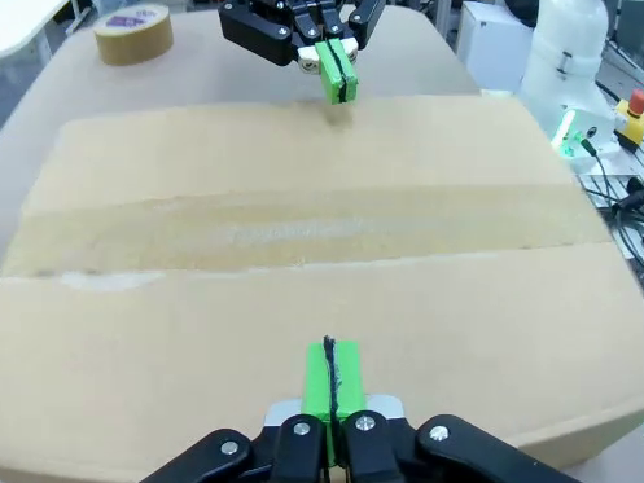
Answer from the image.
camera proximity the spot at x=395, y=122 vs the spot at x=106, y=459: The spot at x=106, y=459.
farther object (the spot at x=468, y=465 | the spot at x=600, y=185): The spot at x=600, y=185.
how much farther the spot at x=78, y=219 is than the spot at x=596, y=370: 1.8 inches.
the spot at x=441, y=447 distance from viewpoint: 3.7 inches.
Euclidean the spot at x=596, y=370–the spot at x=600, y=185: 22.4 inches.
